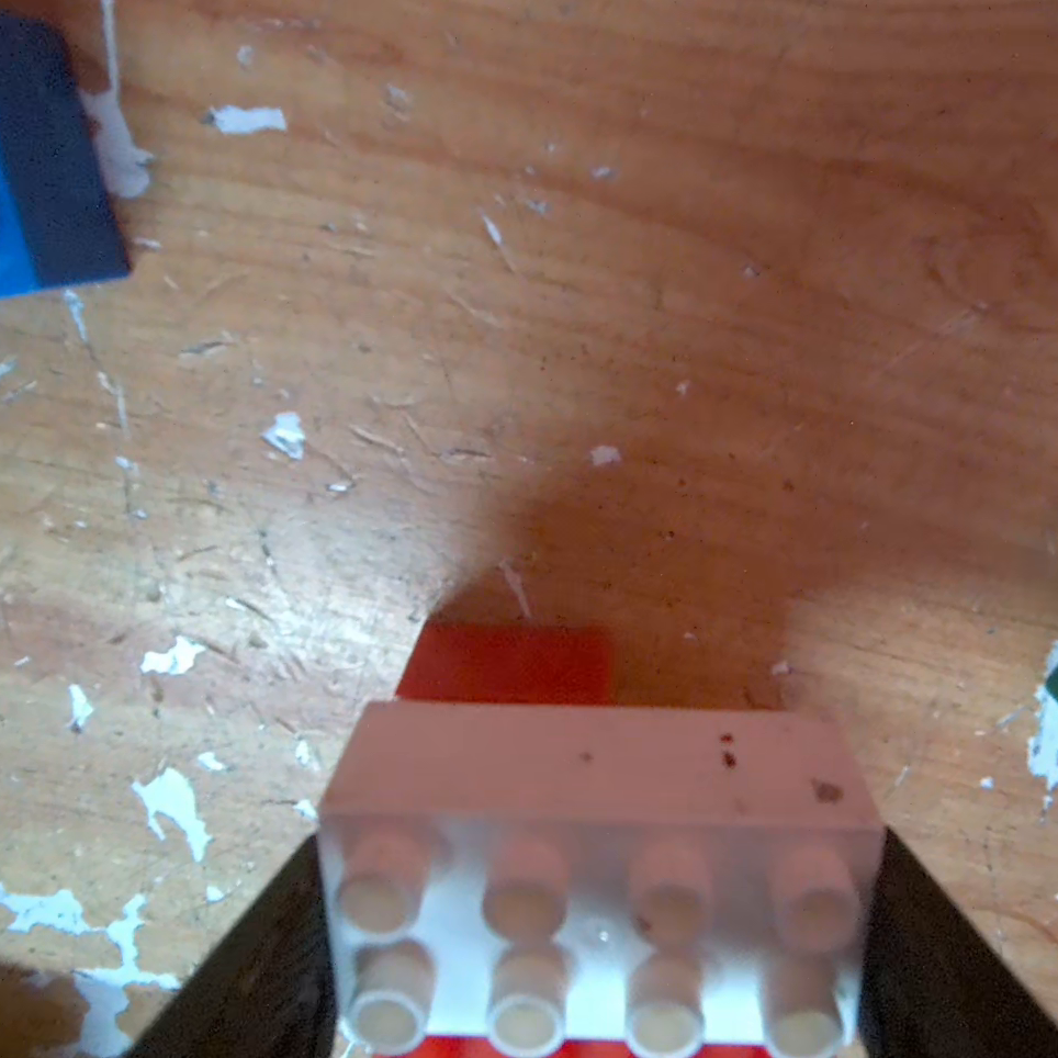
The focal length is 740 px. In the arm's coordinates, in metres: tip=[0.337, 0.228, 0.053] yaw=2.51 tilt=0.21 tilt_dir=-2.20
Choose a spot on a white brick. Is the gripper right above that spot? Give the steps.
White brick: at (587, 775)
Going straight down, the gripper lands at: (608, 872)
Offset right in the picture ≈ -0.003 m
Offset up in the picture ≈ 0.020 m
Picture right, in the arm's axes = (cos(yaw), sin(yaw)) = (cos(2.51), sin(2.51)) = (-0.807, 0.590)
Picture up, in the arm's axes = (-sin(yaw), cos(yaw)) = (-0.590, -0.807)
Move = offset right × picture right + offset up × picture up = -0.003 × (-0.807, 0.590) + 0.020 × (-0.590, -0.807) = (-0.009, -0.018) m
Target = tip + move = (0.337, 0.228) + (-0.009, -0.018) = (0.328, 0.210) m
Length of the move = √((-0.009)² + (-0.018)²) = 0.02012 m
Lined up (within 0.02 m)? 0.02012 ≥ 0.02, so no
